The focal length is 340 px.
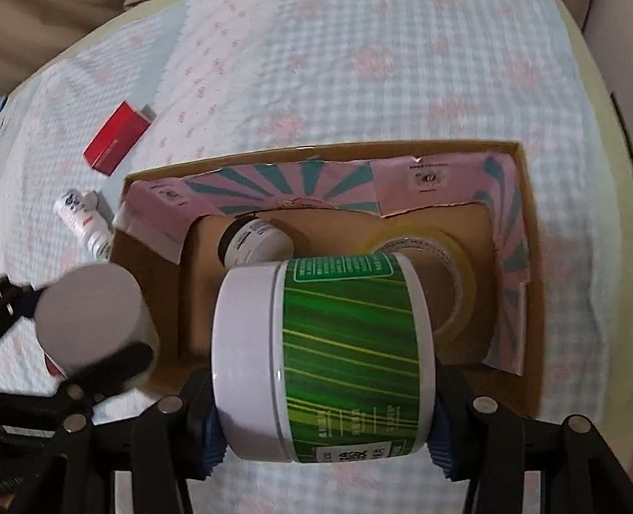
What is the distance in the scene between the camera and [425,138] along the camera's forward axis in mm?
279

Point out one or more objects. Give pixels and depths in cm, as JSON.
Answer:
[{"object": "green jar", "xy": [325, 361], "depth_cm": 8.5}]

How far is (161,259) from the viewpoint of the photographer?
0.943 feet

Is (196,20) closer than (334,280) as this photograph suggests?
No

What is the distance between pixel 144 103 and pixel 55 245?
262mm

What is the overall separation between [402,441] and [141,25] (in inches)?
28.44

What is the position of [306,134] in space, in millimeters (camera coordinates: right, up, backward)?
(-11, 120, -316)

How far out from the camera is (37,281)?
16.55 inches

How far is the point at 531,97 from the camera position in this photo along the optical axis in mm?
253

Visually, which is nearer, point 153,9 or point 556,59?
point 556,59

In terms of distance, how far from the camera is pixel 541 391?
139mm

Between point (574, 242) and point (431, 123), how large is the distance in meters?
0.166

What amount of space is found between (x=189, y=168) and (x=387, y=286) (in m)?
0.195

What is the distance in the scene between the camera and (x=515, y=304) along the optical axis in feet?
0.575

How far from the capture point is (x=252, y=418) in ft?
0.275

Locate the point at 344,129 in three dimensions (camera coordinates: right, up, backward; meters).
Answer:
(0.026, 0.121, -0.304)

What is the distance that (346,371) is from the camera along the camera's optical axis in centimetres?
8.4

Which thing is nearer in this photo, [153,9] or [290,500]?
[290,500]
